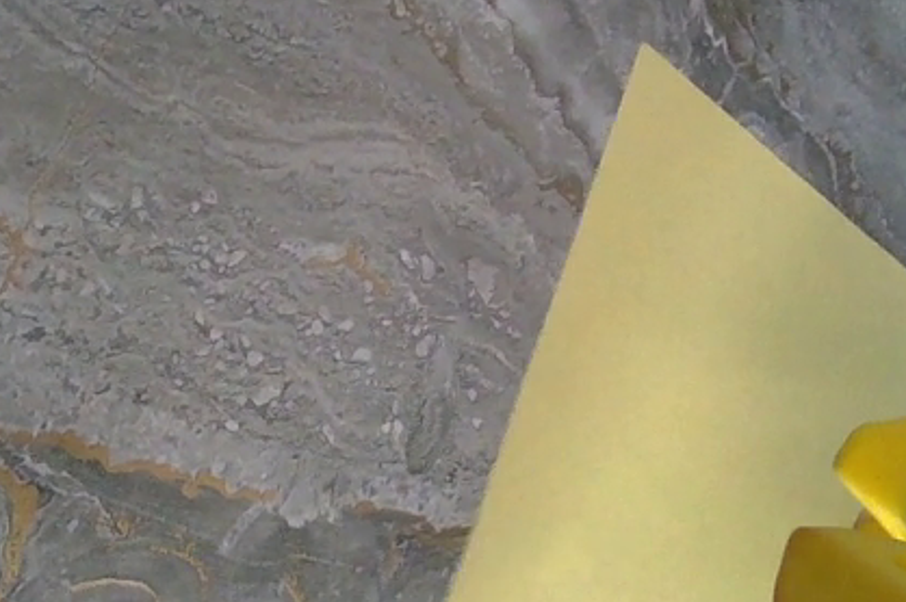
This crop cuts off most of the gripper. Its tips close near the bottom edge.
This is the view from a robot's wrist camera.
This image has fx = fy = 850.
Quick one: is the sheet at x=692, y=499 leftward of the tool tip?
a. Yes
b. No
b
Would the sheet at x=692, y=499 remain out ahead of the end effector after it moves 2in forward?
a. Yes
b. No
a
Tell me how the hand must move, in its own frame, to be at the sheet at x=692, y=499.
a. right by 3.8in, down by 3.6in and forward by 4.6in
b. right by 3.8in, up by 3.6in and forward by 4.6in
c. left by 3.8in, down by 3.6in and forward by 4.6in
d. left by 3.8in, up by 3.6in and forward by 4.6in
a
